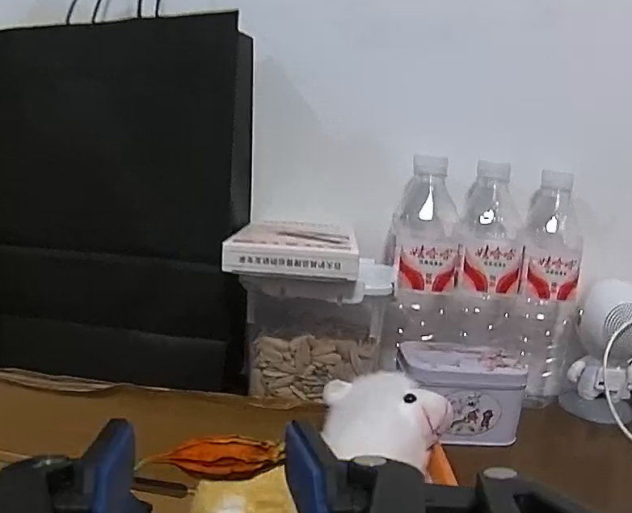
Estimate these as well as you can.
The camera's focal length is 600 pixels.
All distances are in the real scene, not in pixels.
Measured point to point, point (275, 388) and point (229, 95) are 0.232 m apart.
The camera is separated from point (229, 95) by 0.446 m.
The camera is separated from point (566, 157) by 0.565 m.
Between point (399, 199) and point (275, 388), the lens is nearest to point (275, 388).
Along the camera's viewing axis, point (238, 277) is 0.462 m out.
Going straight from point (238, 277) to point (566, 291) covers 0.303 m.
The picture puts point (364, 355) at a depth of 0.461 m.
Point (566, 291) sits 0.527 m from the camera.
